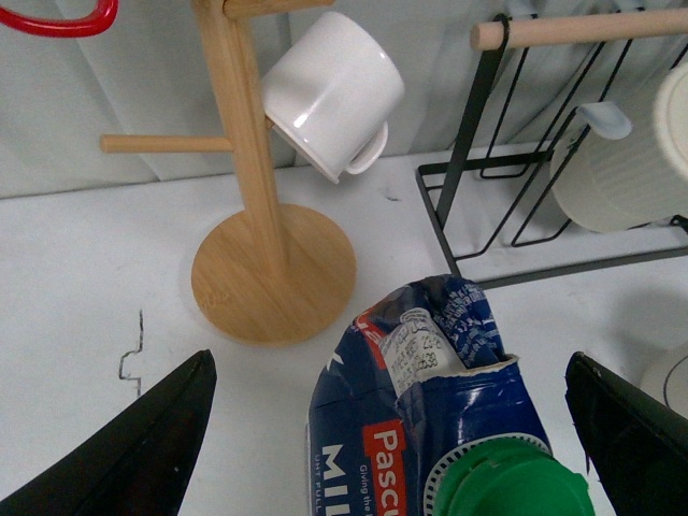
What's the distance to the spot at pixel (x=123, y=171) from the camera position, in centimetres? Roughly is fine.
The spot at pixel (x=123, y=171) appears at a camera distance of 36 cm.

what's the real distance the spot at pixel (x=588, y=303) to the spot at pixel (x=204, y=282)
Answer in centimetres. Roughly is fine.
The actual distance between the spot at pixel (x=588, y=303) and the spot at pixel (x=204, y=282) is close to 30 cm.

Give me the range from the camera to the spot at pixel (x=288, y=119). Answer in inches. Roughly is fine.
The spot at pixel (x=288, y=119) has a depth from the camera of 9 in.

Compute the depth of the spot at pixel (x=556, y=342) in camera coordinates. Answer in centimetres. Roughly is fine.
The spot at pixel (x=556, y=342) has a depth from the camera of 32 cm.

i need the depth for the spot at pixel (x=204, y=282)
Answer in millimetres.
The spot at pixel (x=204, y=282) appears at a camera distance of 322 mm.

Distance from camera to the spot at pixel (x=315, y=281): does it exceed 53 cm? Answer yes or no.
no

